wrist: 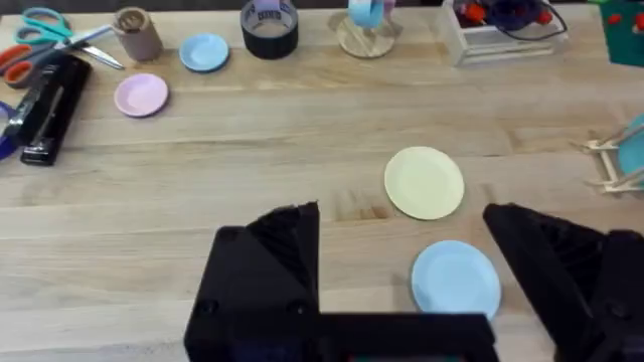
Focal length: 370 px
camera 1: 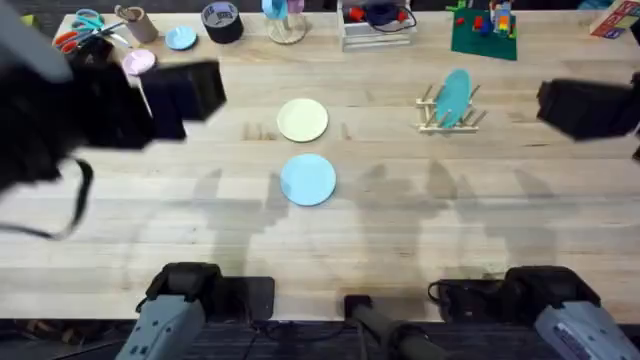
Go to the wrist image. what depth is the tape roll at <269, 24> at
0.636 meters
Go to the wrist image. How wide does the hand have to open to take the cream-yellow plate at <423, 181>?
0.118 meters
